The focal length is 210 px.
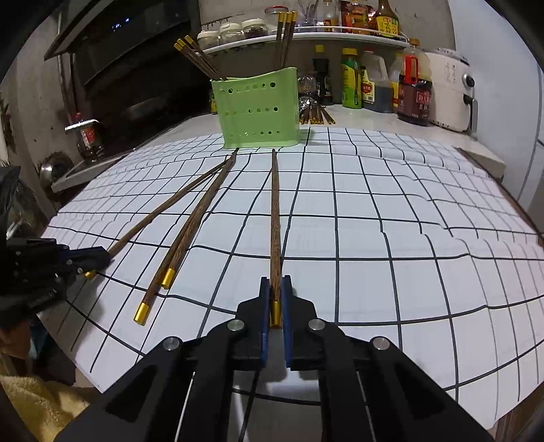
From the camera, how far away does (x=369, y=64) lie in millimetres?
507

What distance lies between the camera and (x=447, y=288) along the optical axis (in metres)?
0.107

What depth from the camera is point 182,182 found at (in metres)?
0.272

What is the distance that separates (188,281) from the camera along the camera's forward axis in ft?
0.470

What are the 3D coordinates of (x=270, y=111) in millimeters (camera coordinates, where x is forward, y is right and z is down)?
(297, -8, -194)

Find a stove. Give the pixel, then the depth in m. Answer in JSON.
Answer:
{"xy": [136, 112], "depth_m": 0.571}

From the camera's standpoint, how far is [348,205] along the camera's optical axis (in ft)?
0.625

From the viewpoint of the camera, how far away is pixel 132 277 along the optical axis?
150 mm

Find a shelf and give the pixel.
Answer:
[305, 36]

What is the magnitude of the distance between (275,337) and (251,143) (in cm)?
32.0

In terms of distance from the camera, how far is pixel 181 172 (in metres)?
0.301

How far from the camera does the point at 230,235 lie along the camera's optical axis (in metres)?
0.175

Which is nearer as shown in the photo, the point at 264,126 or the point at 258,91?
the point at 258,91

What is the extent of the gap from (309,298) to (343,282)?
25mm

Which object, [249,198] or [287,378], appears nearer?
[287,378]

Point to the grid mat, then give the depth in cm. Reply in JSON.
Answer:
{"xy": [407, 238], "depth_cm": 14.8}

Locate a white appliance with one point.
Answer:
[448, 95]

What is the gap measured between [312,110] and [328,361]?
0.641m

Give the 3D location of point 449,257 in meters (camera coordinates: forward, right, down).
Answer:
(0.124, 0.140, 0.021)

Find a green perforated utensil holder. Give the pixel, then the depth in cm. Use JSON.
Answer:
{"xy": [255, 114], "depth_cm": 30.5}

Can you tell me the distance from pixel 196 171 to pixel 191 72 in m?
0.761
